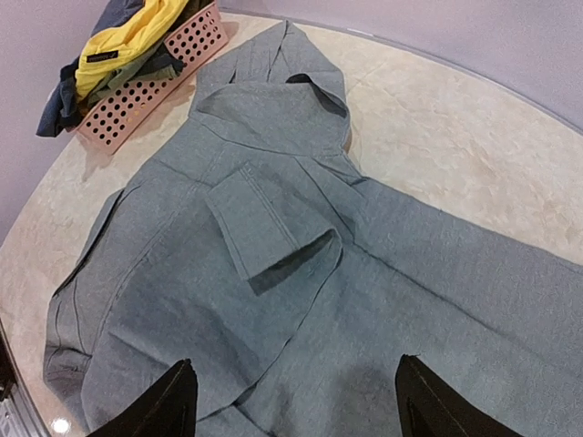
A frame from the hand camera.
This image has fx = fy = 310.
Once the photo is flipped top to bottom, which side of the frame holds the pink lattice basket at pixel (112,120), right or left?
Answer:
Left.
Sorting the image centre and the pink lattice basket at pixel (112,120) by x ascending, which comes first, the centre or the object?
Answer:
The object.
